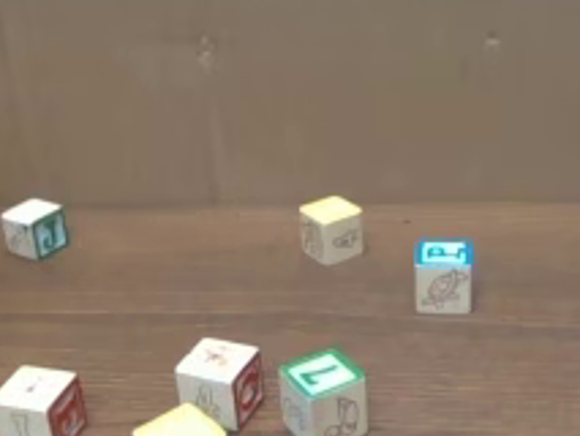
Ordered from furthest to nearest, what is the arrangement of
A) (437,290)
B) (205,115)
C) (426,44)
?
(205,115) → (426,44) → (437,290)

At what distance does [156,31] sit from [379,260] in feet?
0.734

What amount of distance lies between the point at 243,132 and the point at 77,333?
0.206 meters

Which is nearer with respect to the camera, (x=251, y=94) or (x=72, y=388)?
(x=72, y=388)

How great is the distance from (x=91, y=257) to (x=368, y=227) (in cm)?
18.8

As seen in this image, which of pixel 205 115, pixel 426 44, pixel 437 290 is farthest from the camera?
pixel 205 115

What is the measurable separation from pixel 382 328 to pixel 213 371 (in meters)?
0.117

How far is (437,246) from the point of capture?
1.606 ft

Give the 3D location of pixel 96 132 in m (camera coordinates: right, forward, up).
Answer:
(-0.145, 0.652, 0.064)

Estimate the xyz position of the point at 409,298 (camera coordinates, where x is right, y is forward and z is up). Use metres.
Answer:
(0.068, 0.510, -0.046)

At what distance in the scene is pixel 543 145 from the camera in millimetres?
608

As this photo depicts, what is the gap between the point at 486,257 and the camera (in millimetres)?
549

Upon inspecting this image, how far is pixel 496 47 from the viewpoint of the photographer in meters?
0.586

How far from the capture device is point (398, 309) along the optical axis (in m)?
0.501

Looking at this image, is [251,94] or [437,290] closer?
[437,290]

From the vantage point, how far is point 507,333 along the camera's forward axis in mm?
470

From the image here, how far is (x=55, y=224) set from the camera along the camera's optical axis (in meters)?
0.600

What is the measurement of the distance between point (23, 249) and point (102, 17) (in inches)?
6.74

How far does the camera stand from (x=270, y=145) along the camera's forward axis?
25.04 inches

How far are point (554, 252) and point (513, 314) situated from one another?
0.082m

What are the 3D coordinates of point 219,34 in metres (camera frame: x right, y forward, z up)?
(-0.049, 0.608, 0.126)

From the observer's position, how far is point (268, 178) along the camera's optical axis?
64.6cm
